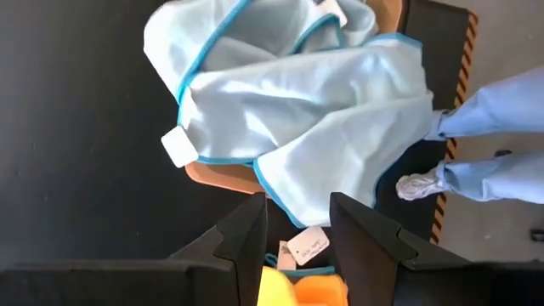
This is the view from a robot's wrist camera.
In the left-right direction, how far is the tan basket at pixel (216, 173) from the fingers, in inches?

left by 2.9 in

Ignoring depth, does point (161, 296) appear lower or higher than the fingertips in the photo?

lower

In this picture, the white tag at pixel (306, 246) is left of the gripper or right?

right

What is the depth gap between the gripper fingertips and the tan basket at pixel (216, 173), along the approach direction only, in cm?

around 17.4 cm

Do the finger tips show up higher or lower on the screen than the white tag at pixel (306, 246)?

higher

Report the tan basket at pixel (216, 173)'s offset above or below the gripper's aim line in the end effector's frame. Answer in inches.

down by 2.5 in

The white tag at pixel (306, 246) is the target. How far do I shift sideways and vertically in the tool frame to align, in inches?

right by 1.2 in, then down by 6.8 in

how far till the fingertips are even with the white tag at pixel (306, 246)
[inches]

around 7.6 in

